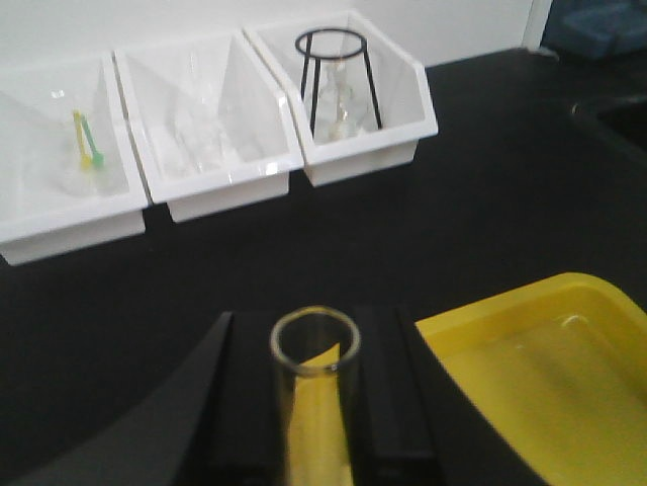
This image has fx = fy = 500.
Estimate the camera's range to point (130,90). (Unit: cm) 52.9 cm.
Camera distance of point (21,49) in cm? 56.6 cm.
Depth to point (96,48), please. (Unit: cm) 59.5 cm.
Give me the range from the camera to point (165,171). (Unit: cm) 58.7 cm.
How far away does point (401,162) sit from the point where this was shot in cm? 60.1 cm.
depth of point (272,303)
(Unit: cm) 45.9 cm.
